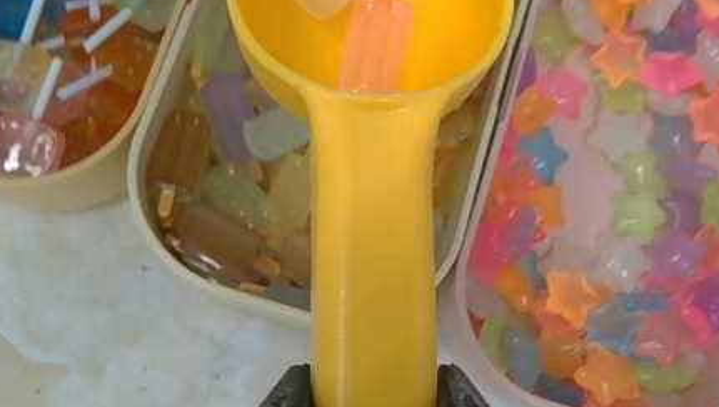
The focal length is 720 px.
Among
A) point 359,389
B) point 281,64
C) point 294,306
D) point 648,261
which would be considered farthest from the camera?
point 648,261

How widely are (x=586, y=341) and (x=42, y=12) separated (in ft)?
0.673

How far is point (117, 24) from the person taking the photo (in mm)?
231

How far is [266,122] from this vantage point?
240 millimetres

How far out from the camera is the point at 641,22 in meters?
0.270

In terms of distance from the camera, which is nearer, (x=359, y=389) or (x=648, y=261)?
(x=359, y=389)

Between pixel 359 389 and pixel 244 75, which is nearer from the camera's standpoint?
pixel 359 389

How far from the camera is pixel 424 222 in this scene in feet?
0.429

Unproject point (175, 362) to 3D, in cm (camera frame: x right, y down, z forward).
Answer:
(-6.2, 5.4, 24.4)

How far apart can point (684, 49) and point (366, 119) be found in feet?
0.609

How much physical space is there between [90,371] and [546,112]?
0.602ft

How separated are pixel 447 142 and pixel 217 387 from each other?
0.114 meters

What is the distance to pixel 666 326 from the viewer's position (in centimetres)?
23.9

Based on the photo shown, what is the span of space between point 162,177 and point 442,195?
0.090m

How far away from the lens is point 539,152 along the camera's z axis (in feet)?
0.868

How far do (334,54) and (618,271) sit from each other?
14.9 centimetres

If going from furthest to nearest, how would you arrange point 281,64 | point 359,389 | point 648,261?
1. point 648,261
2. point 281,64
3. point 359,389

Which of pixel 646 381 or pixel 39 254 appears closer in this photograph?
pixel 646 381

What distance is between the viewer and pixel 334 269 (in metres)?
0.127

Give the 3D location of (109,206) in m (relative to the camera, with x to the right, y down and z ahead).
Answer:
(-0.086, 0.001, 0.256)

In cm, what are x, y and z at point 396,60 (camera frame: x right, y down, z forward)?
(0.8, -3.0, 15.8)

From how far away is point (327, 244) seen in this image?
0.422 feet

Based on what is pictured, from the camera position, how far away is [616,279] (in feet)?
0.831
